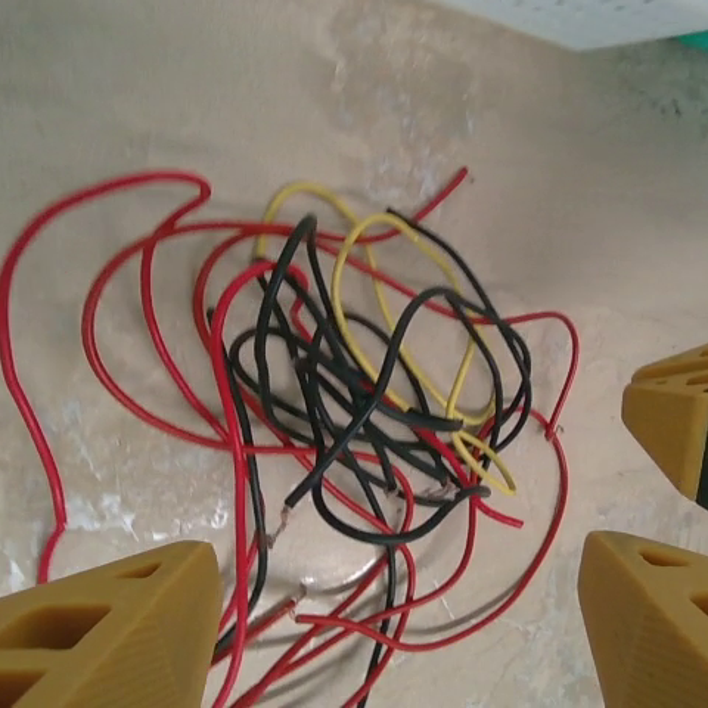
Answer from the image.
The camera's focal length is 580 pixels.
Which lateral direction increases the gripper's distance from the white basket at pixel (x=580, y=25)?
(A) right
(B) left
(B) left
moving the gripper 15 centimetres forward: do the fingertips end up past the white basket at pixel (x=580, y=25)?
(A) Yes
(B) No
(B) No
Gripper should avoid the white basket at pixel (x=580, y=25). Up or down in the image?
(A) up
(B) down
(B) down
